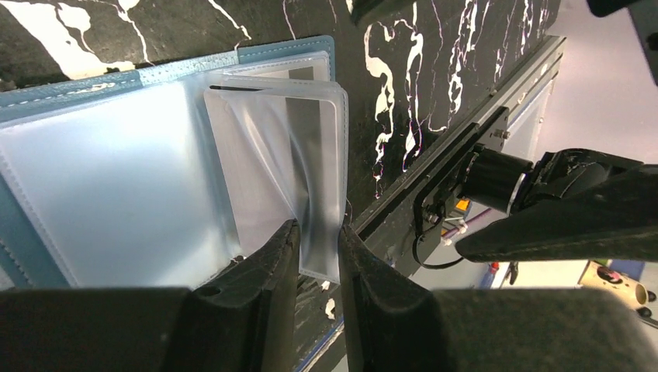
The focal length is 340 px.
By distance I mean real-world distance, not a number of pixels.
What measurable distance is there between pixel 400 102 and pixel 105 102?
0.195 meters

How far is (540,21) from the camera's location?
40.8 cm

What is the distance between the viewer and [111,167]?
11.7cm

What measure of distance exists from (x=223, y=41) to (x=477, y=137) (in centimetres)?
32.9

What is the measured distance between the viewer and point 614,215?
0.097 metres

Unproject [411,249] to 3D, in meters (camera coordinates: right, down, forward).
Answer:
(0.098, 0.067, 0.372)

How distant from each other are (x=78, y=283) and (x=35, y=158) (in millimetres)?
49

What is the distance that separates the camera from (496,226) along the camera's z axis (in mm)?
119

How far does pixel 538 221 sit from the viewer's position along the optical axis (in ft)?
0.367

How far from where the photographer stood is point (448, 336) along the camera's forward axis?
0.031 metres

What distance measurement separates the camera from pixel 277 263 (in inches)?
3.71

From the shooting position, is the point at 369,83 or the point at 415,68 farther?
the point at 415,68

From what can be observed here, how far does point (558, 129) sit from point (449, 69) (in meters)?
0.415

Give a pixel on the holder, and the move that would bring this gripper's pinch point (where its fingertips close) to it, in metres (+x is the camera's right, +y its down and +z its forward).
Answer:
(288, 53), offset (-0.015, -0.085, 0.015)

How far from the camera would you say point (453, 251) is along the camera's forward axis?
1.580 feet

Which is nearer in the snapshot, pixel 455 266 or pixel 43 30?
pixel 43 30

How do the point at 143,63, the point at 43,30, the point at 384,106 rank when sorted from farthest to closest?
the point at 384,106 > the point at 143,63 > the point at 43,30

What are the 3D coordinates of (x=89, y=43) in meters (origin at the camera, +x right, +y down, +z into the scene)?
(-0.076, -0.048, 0.108)
